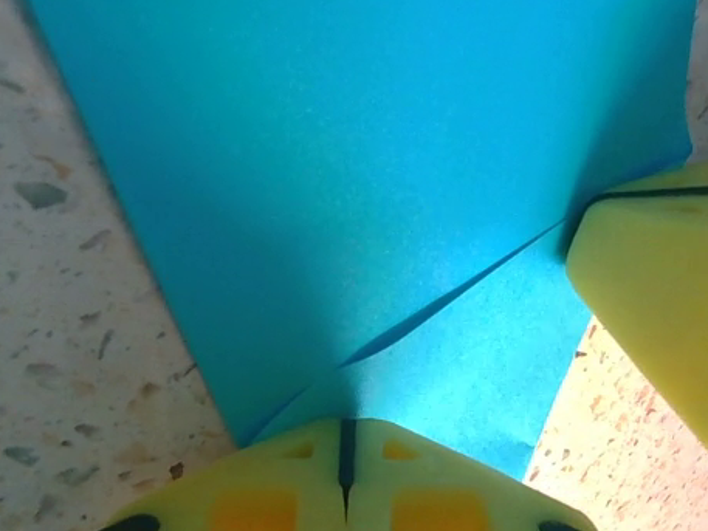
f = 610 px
depth at the paper @ [355, 123]: 2.9 in
Euclidean the surface at [231, 228]–the surface at [465, 525]: 1.6 in
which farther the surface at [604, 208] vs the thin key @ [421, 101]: no thin key visible
